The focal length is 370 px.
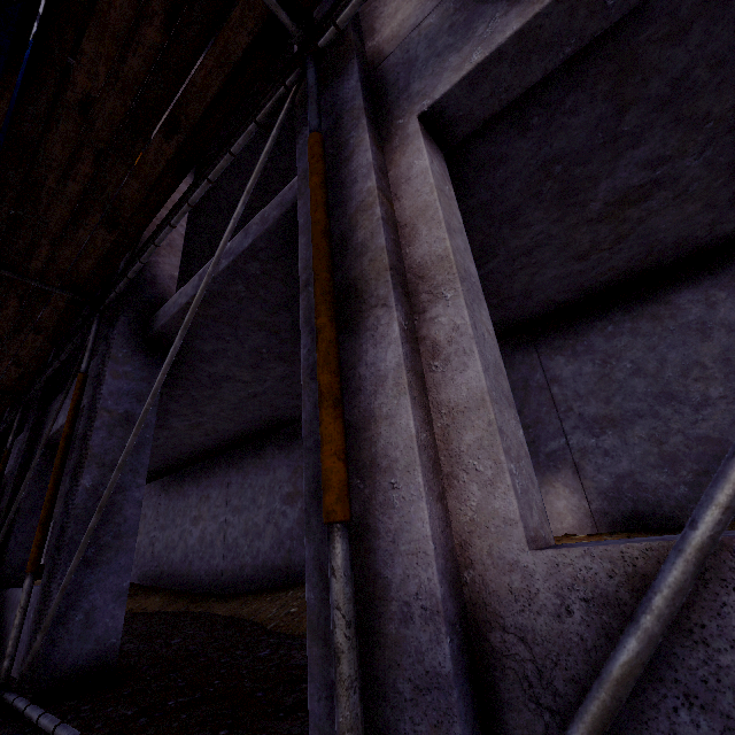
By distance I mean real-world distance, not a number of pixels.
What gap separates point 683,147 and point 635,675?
12.6 feet

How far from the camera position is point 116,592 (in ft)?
12.0

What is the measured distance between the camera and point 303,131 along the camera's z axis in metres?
2.63

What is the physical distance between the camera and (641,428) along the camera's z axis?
4.25 meters

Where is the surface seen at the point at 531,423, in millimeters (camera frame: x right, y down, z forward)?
(2253, 767, 5059)

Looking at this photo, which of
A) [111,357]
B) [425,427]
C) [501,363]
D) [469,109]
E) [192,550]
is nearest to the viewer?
[425,427]

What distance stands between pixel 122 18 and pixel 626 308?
5598 millimetres

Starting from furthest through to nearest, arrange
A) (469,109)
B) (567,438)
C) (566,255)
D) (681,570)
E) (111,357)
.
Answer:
(567,438) → (111,357) → (566,255) → (469,109) → (681,570)

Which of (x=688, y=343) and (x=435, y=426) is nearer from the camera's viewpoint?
(x=435, y=426)

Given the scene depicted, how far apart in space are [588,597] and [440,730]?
1.79 feet

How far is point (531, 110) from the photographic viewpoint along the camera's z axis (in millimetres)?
2576

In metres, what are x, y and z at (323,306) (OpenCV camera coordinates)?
(-0.19, -0.26, 1.56)

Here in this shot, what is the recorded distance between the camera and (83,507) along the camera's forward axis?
3.69 metres

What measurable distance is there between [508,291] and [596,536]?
2.87m

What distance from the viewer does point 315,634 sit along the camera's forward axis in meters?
1.36

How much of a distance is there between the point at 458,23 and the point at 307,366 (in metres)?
2.10

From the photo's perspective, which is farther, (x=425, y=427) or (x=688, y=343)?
(x=688, y=343)

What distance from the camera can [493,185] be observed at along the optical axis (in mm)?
3102

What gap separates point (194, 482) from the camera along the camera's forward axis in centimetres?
1060

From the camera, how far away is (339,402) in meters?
1.38

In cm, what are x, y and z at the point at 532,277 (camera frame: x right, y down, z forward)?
(193, -105, 430)

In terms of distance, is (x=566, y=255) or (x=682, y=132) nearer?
(x=682, y=132)

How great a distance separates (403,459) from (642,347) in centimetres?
453
